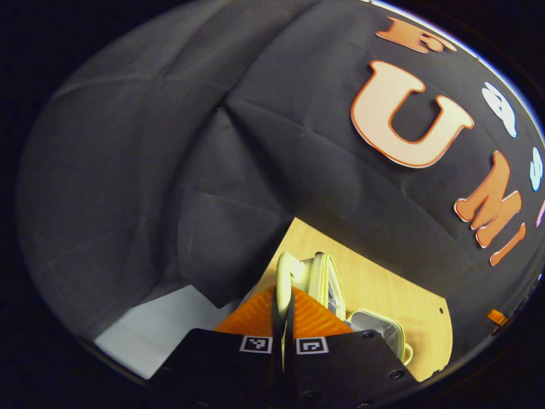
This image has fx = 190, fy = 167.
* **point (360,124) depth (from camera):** 40.9 centimeters
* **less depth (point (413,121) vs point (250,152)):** point (413,121)
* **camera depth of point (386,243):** 57.2 centimeters
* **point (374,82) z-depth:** 32.8 centimeters
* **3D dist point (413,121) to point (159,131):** 67.2 centimeters
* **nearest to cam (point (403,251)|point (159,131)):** point (159,131)
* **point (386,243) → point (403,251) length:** 10.2 centimeters
